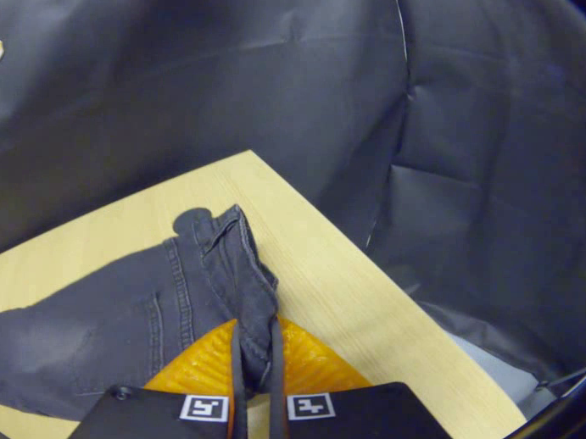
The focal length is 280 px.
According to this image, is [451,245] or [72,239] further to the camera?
[451,245]

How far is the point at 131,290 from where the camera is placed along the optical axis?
21.4 centimetres

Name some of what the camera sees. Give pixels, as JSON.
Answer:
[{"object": "waist", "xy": [240, 271]}]

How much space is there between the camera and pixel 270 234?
0.284m

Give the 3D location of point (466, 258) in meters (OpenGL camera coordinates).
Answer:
(0.557, -0.143, -0.728)

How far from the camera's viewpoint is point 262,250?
0.872 feet

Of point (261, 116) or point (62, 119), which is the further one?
point (261, 116)

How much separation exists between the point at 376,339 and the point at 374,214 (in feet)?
2.249

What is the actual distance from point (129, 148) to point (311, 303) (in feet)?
1.285

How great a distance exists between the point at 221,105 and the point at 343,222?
486 millimetres

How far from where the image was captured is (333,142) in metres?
0.547

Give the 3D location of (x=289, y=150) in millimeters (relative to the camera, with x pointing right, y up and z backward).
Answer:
(-4, 155, -523)

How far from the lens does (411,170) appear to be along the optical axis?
0.691 metres

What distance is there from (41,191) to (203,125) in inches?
12.90

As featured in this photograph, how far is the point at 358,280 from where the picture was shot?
0.727 feet

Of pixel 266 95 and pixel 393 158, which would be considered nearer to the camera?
pixel 266 95

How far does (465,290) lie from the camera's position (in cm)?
76.9

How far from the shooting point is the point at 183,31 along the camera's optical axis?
11.91 inches
